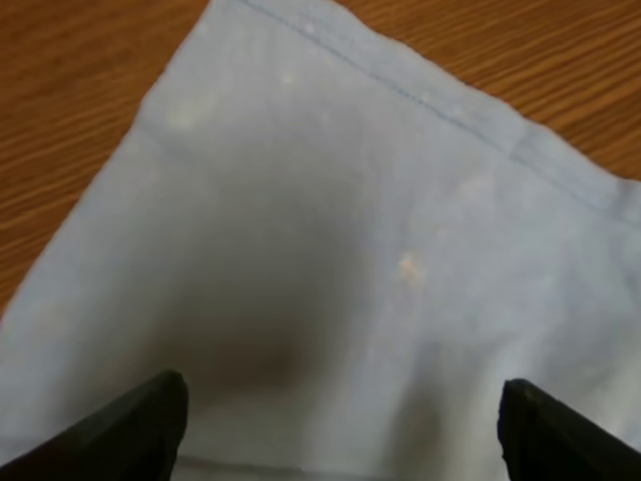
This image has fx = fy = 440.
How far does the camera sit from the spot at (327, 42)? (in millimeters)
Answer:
That's 156 mm.
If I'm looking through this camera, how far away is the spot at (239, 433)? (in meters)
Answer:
Approximately 0.136 m.
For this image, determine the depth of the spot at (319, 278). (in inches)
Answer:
Estimated at 5.7 in.
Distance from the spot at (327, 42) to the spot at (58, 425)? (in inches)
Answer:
approx 6.0 in
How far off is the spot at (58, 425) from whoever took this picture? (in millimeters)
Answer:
I'd estimate 134 mm.
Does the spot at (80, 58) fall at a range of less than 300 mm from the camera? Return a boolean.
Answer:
true
